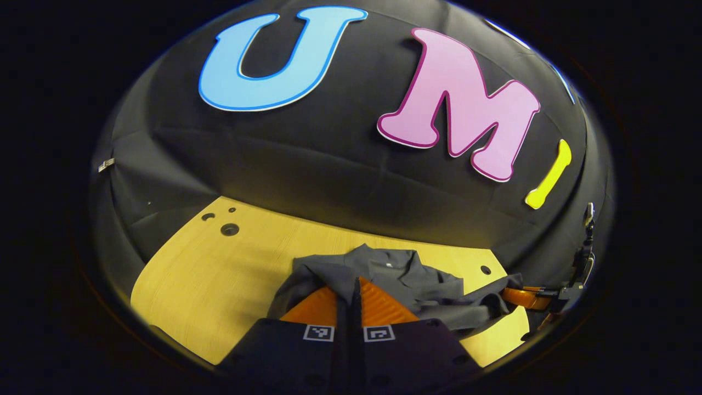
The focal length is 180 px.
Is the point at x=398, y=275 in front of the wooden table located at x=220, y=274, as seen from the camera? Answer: no
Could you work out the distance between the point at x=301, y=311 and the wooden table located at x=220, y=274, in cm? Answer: 32.1
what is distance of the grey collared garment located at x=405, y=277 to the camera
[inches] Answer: 15.0
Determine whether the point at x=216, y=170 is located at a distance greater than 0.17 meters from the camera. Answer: yes
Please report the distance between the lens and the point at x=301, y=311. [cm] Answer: 8.6
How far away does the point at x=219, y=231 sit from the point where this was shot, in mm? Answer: 372
